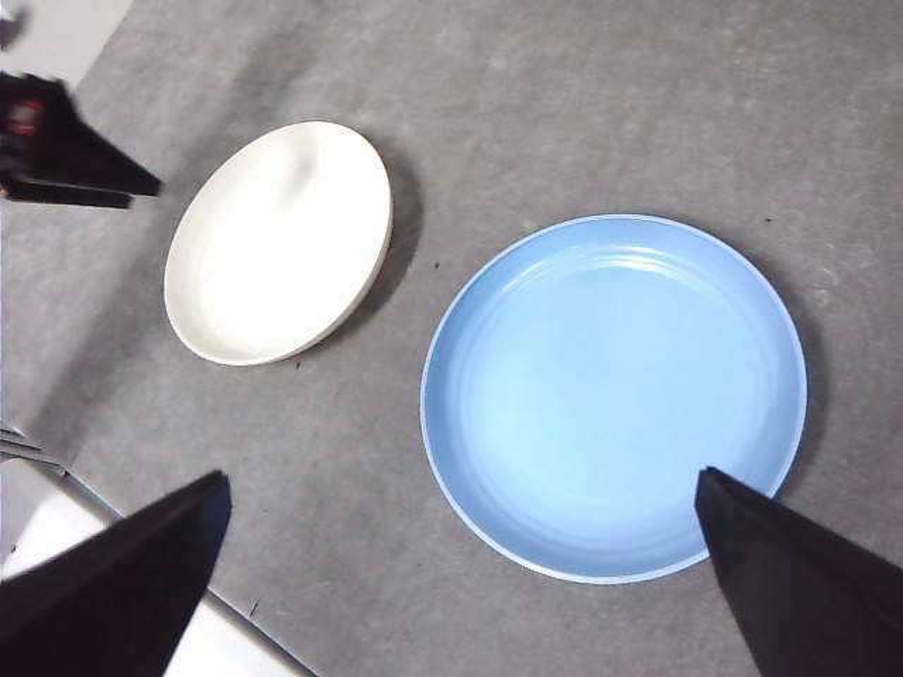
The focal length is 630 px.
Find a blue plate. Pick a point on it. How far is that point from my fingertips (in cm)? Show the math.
Where the fingertips would meet: pixel (467, 489), depth ≈ 12.3 cm
Blue plate: pixel (613, 395), depth ≈ 34.9 cm
Forward = object depth - fingertip depth = 34.9 - 12.3 = 22.6 cm
Right of the fingertips ≈ 8.1 cm
Down from the fingertips ≈ 0.3 cm
Distance = √(forward² + right² + down²) = √(22.6² + 8.1² + 0.3²) = 24.0 cm
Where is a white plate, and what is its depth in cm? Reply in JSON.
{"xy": [275, 241], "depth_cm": 50.1}
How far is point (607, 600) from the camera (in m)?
0.32
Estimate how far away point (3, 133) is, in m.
0.34
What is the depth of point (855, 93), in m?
0.36
